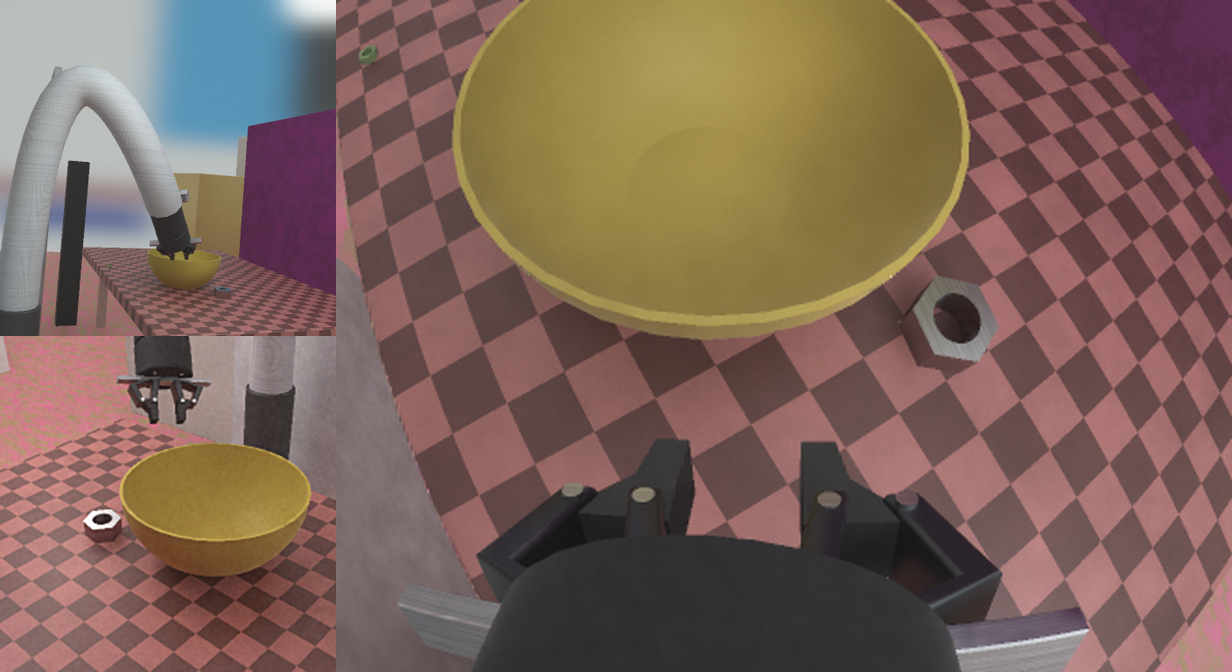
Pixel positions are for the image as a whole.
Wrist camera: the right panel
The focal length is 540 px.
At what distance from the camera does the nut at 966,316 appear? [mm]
252mm
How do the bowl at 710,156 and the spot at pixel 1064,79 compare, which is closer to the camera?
the bowl at 710,156
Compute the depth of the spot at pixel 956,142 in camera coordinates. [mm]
195mm
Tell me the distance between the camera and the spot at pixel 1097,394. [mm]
261mm
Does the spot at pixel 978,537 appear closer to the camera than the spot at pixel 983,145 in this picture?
yes
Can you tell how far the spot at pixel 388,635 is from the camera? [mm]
460mm
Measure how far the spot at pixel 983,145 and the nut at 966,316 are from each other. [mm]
124mm
